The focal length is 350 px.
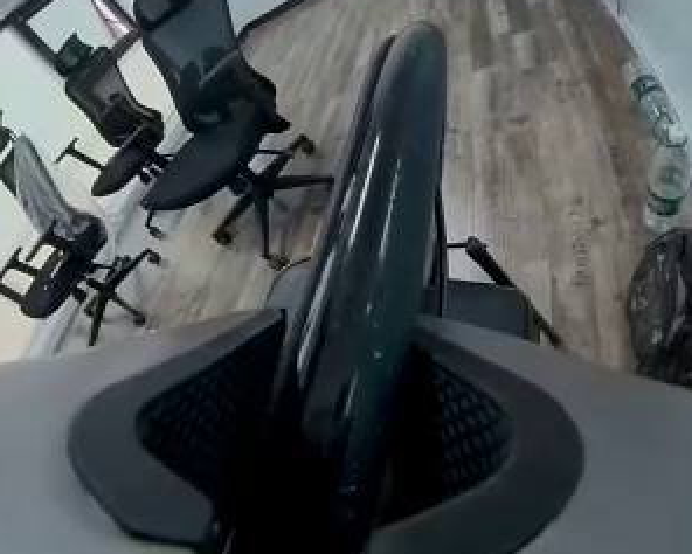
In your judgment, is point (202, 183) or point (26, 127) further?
point (26, 127)

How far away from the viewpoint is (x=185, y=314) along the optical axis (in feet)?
4.910

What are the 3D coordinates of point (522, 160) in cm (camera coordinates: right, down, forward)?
(56.3, -33.7, 101.0)

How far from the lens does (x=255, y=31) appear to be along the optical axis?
2.994 m

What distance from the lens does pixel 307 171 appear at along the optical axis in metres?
1.543

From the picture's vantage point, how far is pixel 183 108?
1.290 meters

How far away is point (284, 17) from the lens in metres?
2.752

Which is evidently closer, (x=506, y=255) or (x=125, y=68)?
(x=506, y=255)

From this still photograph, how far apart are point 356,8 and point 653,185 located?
2310 mm

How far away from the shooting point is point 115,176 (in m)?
1.622

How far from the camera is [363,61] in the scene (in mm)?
1685

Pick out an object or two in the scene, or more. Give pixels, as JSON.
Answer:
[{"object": "thin backrest", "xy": [365, 241]}]

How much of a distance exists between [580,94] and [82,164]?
255.9cm

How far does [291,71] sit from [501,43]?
1.460 metres

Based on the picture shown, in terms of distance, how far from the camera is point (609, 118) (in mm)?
882

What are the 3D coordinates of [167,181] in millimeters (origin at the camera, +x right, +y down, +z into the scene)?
(-666, -324, 1186)

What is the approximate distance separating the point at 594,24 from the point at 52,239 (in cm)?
237.3
